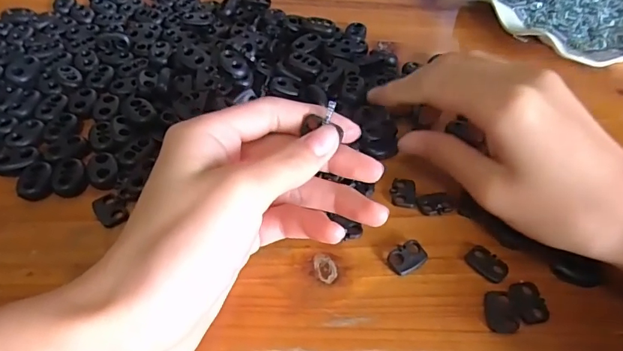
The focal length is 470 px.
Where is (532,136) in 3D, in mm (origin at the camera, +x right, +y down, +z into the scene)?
(87, -15, 184)

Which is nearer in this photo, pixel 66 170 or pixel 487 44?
pixel 66 170

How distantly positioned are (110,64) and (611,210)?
0.915 feet

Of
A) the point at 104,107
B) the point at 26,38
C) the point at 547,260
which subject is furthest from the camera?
the point at 26,38

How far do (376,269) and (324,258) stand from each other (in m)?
0.02

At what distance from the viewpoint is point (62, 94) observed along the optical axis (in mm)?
270

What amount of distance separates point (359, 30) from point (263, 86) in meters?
0.10

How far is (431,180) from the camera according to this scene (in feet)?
0.81

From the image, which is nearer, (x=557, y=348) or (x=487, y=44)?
(x=557, y=348)

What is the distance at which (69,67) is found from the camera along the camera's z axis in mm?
286

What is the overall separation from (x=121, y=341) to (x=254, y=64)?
0.620 ft

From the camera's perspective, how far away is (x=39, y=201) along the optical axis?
0.740ft

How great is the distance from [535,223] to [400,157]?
0.08 m

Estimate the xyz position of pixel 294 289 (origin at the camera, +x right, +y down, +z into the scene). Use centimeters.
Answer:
(-0.7, 5.0, 20.3)

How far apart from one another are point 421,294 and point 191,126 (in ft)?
0.40

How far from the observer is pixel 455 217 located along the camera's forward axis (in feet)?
0.76

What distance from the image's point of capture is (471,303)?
0.20 m

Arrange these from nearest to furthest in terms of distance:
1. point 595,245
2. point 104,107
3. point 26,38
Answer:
point 595,245
point 104,107
point 26,38

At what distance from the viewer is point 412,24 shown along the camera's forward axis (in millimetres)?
353

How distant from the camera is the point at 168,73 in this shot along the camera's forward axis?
0.875ft

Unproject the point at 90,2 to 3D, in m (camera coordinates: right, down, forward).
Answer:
(-0.162, -0.127, 0.342)

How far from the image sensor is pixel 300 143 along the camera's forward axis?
0.19 m

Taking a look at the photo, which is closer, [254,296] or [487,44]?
[254,296]
